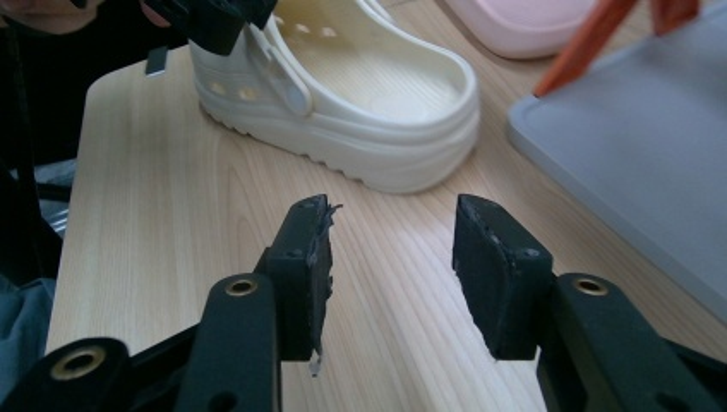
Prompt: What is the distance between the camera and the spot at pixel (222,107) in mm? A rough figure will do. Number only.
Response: 283

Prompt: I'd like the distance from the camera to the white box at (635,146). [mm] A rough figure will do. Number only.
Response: 219

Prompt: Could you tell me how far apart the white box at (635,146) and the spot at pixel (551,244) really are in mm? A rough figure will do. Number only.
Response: 85

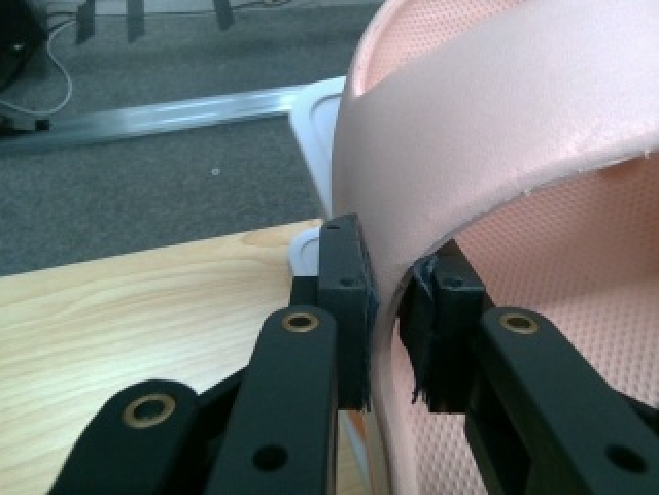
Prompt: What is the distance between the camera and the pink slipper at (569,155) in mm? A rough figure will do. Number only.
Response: 76

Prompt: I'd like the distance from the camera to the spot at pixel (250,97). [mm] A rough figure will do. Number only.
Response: 1220

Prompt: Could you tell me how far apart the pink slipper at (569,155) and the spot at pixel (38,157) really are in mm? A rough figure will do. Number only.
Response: 1296

